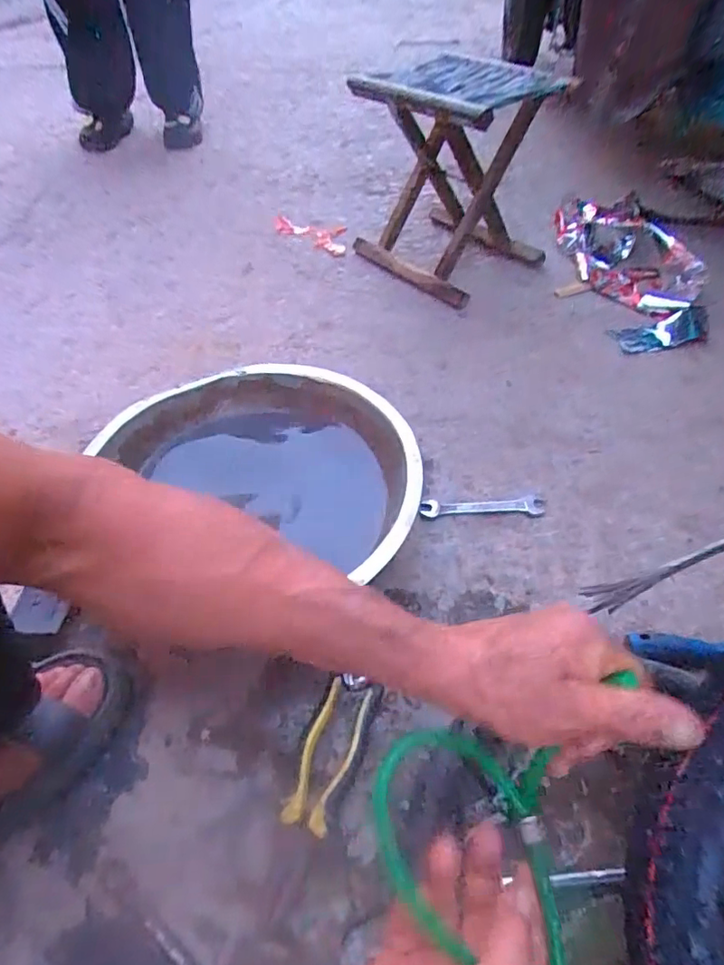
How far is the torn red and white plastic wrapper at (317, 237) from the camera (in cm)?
111.1
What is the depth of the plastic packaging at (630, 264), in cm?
96.4
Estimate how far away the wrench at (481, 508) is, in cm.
65.6
